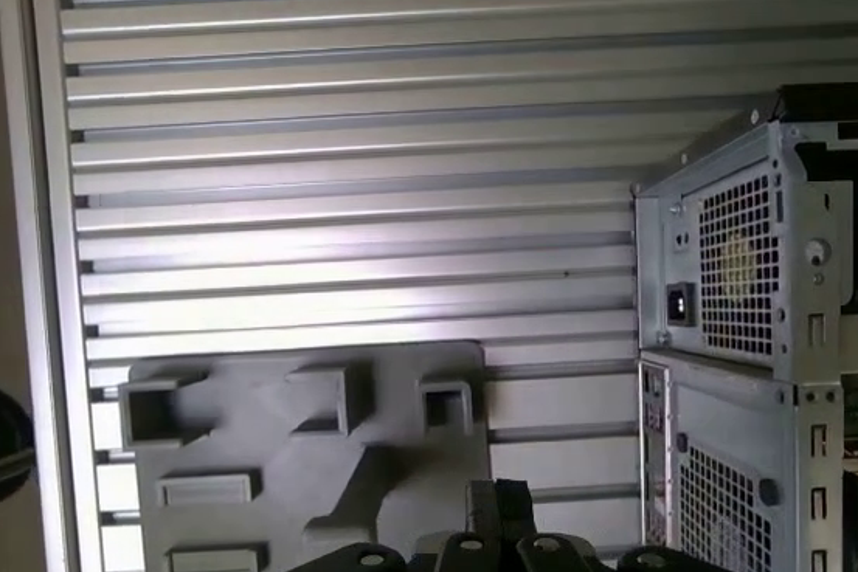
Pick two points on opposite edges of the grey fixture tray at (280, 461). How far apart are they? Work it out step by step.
Real span ≈ 21.5 cm
Edge pixels: (140, 491), (488, 468)
Apparent span = √((488 - 140)² + (491 - 468)²) = 349 px
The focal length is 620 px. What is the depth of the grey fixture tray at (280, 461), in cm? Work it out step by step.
Distance = focal length × real span / apparent span = 620 × 21.5 / 349 = 38.2 cm
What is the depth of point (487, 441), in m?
0.383
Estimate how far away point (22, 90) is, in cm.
37.0
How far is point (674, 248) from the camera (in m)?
0.343
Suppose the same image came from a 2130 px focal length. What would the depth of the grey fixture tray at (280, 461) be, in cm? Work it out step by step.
Distance = focal length × real span / apparent span = 2130 × 21.5 / 349 = 131.2 cm
